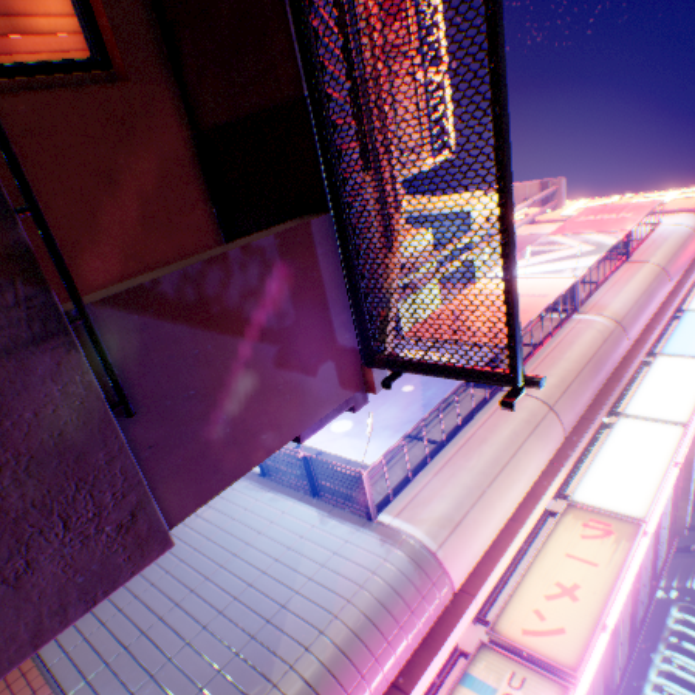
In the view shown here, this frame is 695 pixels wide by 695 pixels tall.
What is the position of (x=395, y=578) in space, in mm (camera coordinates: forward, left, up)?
(6630, -666, -3239)

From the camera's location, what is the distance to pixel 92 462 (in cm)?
220

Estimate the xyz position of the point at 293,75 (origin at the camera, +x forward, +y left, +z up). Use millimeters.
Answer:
(3191, 336, 1622)

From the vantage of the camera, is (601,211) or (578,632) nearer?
(578,632)

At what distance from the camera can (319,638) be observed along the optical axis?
19.2ft

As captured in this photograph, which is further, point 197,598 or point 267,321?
point 197,598

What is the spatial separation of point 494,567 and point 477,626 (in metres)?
1.40

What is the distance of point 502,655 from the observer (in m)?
6.89

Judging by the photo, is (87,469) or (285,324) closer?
(87,469)

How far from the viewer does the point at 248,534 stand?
789 cm

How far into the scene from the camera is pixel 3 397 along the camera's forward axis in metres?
1.93

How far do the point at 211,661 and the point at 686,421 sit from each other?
35.8 feet

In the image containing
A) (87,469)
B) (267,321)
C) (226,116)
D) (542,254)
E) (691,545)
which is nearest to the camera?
(87,469)

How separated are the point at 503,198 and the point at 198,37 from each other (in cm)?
243

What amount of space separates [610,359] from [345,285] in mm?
10651

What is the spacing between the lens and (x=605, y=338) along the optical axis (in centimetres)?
1247

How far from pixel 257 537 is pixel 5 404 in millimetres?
6522

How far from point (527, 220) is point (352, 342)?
55.2 feet

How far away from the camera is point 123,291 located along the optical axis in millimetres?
2398

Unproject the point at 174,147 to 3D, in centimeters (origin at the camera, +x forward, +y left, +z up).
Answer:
(385, 131, 147)

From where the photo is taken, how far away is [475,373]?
3144 millimetres

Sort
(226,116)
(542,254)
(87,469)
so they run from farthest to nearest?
(542,254) → (226,116) → (87,469)

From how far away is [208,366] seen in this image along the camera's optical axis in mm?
2786
